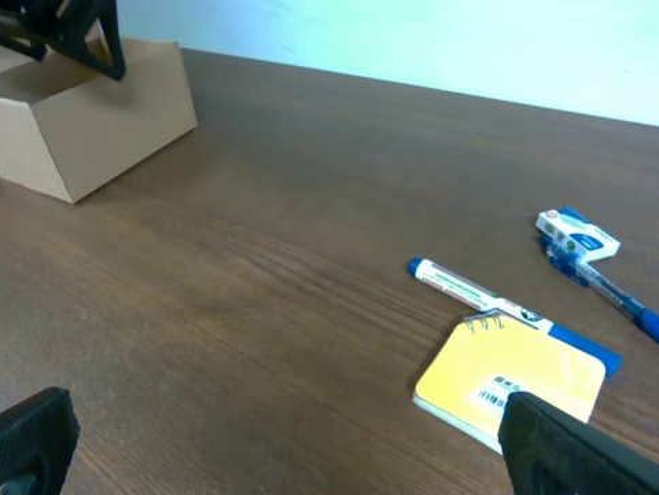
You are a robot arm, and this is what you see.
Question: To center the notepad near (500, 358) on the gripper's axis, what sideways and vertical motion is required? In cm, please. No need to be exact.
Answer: Go 12 cm to the right and 10 cm down.

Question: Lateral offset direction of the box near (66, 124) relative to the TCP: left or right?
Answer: Confirmed: left.

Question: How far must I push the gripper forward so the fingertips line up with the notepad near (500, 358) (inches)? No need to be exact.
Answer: The notepad near (500, 358) is 5 in ahead.

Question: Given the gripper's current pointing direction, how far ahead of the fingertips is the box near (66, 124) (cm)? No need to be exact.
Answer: 35 cm ahead.

